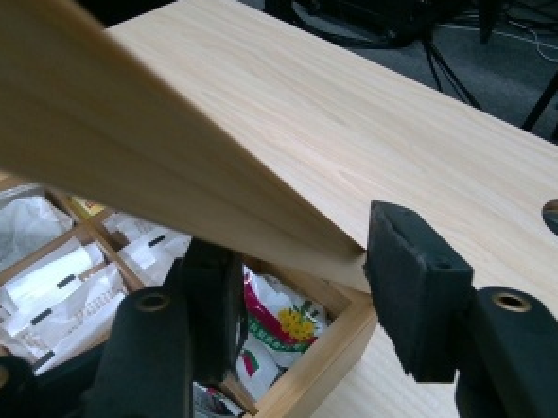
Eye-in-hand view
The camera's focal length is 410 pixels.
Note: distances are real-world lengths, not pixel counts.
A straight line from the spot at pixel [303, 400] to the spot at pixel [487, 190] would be 10.2 inches long.
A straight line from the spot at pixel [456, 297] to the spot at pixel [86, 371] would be 2.5 inches long.
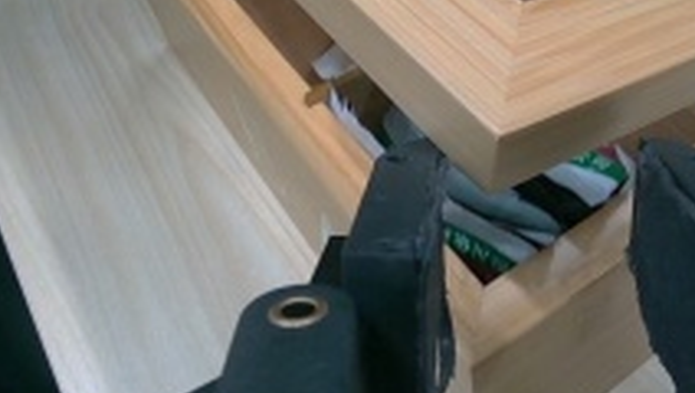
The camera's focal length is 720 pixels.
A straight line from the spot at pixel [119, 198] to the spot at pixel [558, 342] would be 7.1 inches long.
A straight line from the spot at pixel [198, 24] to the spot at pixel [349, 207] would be 3.6 inches long.
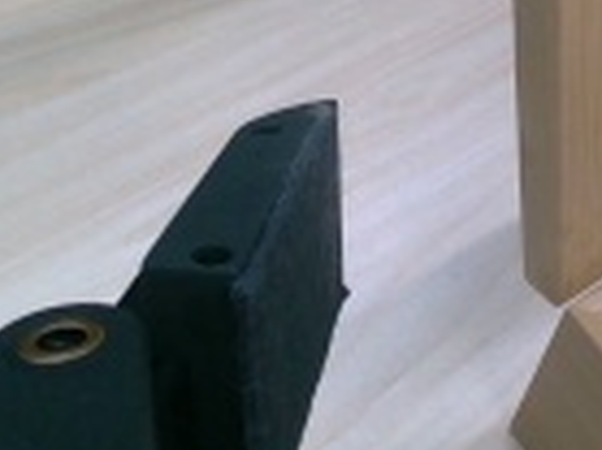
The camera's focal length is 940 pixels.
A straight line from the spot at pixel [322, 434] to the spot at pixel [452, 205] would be 3.2 inches long.
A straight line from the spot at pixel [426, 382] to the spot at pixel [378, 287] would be 1.3 inches long.
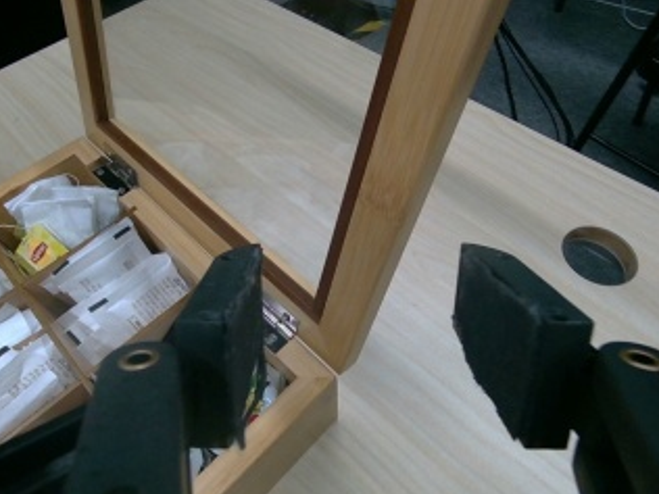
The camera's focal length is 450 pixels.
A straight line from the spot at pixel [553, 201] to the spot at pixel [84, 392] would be 13.1 inches long.
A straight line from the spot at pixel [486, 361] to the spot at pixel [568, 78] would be 64.2 inches long.
